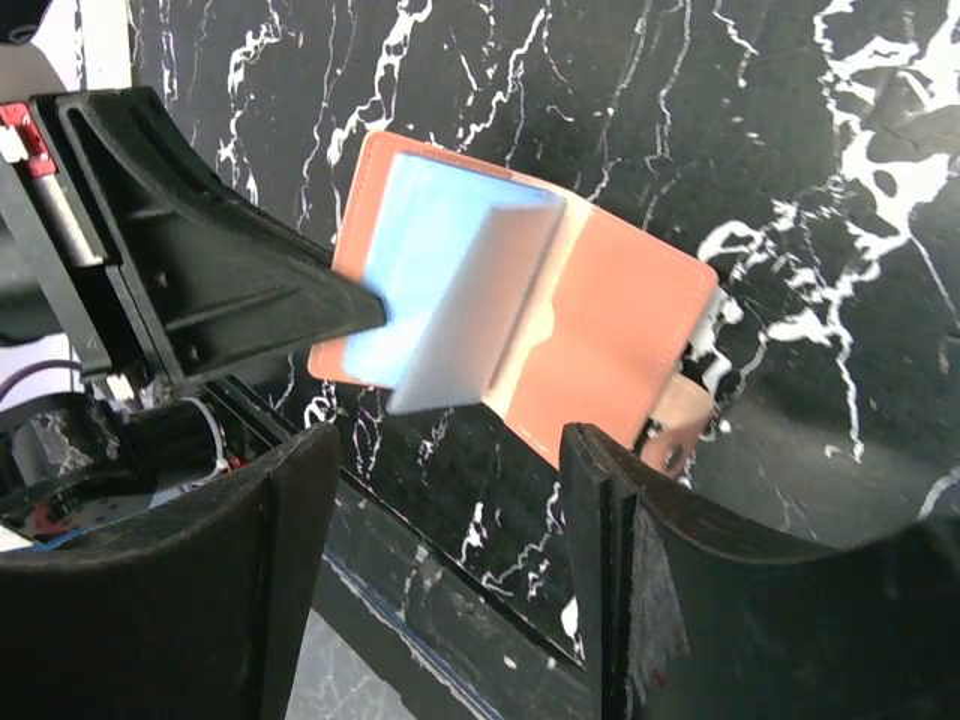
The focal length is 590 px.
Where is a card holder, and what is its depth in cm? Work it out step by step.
Position in the image: (555, 315)
Edges: (335, 252), (674, 365)
Size in the image = sqrt((674 - 335)**2 + (365 - 252)**2) = 357 px
Real size ~ 13.4 cm
Distance from the camera = focal length * real size / size in the image = 590 * 13.4 / 357 = 22.1 cm
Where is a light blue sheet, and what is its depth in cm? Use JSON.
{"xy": [438, 203], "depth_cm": 21.8}
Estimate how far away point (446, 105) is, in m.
0.271
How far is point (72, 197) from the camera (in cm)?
18.0
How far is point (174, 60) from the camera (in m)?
0.406
